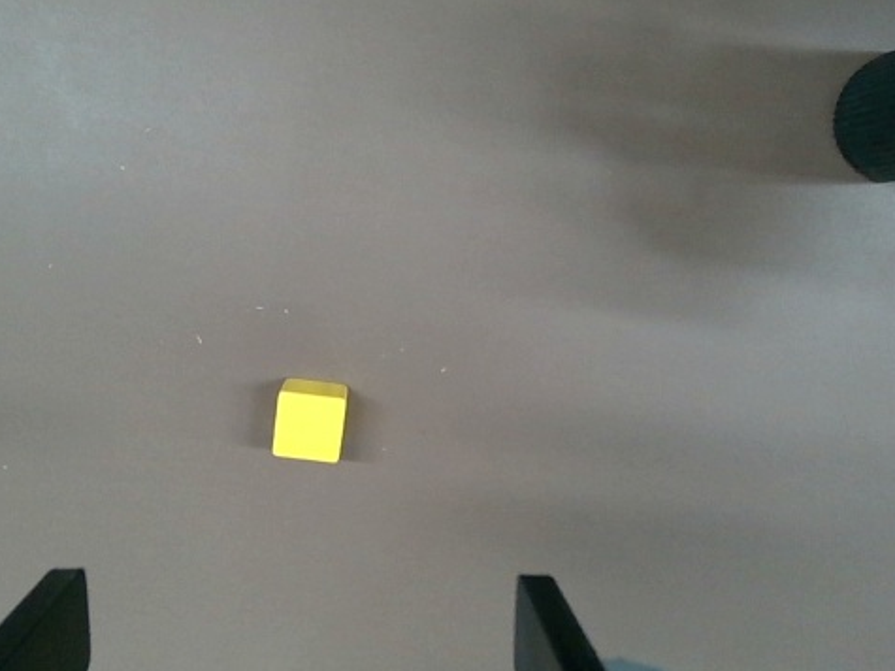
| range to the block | 53.5 centimetres. |
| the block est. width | 5.0 centimetres. |
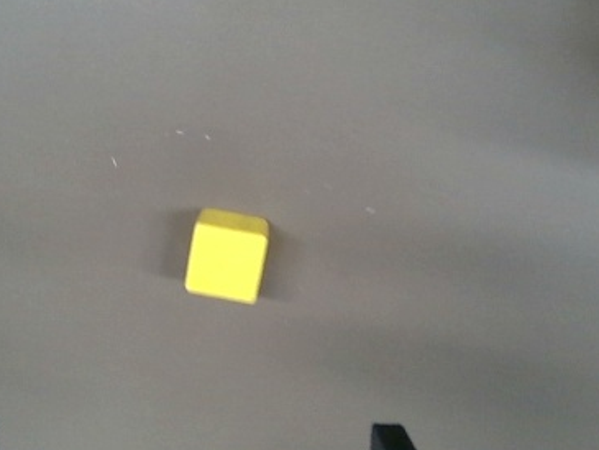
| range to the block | 43.6 centimetres. |
